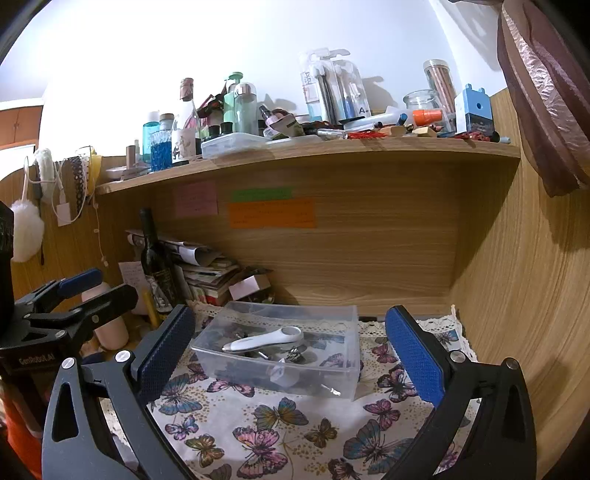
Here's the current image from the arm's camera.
How far would I have to move to get from the spot at [191, 278] to the spot at [147, 124] in a straight line?
1. 237 mm 2. 372 mm 3. 583 mm
Answer:
2.
Compute the depth of the spot at [256, 115] in camera coordinates.
1. 229 mm 2. 826 mm 3. 351 mm 4. 538 mm
Answer:
3.
Of the spot at [282, 191] and the spot at [359, 106], which one is farther from the camera?
1. the spot at [359, 106] 2. the spot at [282, 191]
Answer:
2.
Give an estimate of the distance between the spot at [256, 115] and the spot at [282, 191].
1. 18 mm 2. 39 mm 3. 82 mm 4. 176 mm
Answer:
4.
